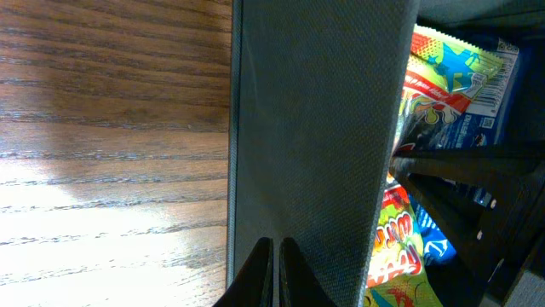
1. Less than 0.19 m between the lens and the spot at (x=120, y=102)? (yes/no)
Yes
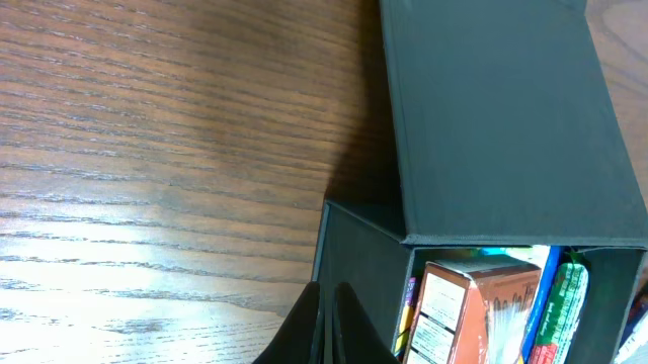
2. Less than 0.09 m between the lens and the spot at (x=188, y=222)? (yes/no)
No
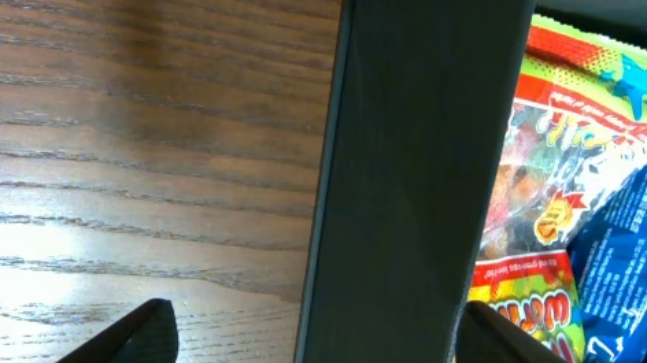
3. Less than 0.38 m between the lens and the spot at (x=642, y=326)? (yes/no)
Yes
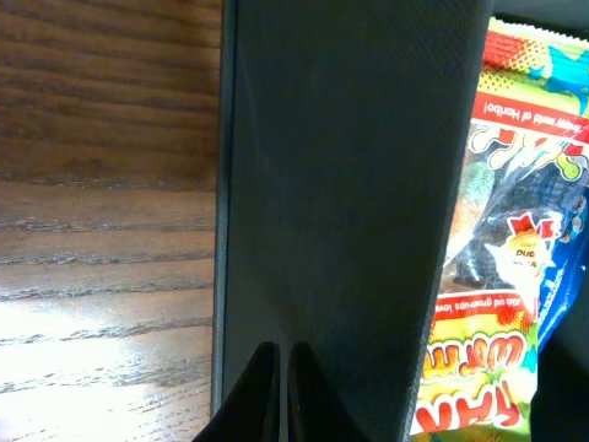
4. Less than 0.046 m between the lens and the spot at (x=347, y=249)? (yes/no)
No
